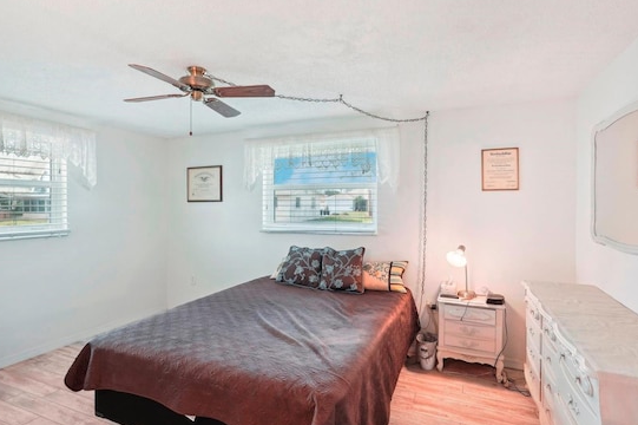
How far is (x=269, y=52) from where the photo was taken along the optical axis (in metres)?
2.00

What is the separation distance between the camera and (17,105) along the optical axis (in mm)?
3066

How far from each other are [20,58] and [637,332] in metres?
3.63

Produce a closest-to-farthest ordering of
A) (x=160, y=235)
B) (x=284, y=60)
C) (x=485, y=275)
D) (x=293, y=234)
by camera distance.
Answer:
(x=284, y=60) < (x=485, y=275) < (x=293, y=234) < (x=160, y=235)

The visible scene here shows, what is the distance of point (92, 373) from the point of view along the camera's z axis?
2.07 m

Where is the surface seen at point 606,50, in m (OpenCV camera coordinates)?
(1.65, -0.93, 1.92)

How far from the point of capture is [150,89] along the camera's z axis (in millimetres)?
2632

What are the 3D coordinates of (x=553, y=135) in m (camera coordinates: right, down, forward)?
(1.97, -0.65, 2.84)

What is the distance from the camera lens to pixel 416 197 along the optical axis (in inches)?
131

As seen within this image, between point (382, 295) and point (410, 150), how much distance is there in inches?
55.5

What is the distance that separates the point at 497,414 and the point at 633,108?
2024 mm

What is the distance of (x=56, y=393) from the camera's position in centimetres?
265

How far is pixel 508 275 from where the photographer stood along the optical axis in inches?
119

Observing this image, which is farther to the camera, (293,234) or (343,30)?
(293,234)

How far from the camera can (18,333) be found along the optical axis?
10.4 feet

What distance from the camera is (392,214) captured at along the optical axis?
3.44 m

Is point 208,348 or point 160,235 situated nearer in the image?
point 208,348

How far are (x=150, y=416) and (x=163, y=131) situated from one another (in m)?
3.14

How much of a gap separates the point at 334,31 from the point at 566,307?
6.31ft

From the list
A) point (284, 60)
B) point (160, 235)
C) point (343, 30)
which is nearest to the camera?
point (343, 30)

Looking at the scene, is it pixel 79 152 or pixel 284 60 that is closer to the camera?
pixel 284 60

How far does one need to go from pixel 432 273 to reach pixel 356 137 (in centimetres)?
153

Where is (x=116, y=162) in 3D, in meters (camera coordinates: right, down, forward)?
(-2.32, -0.58, 3.98)
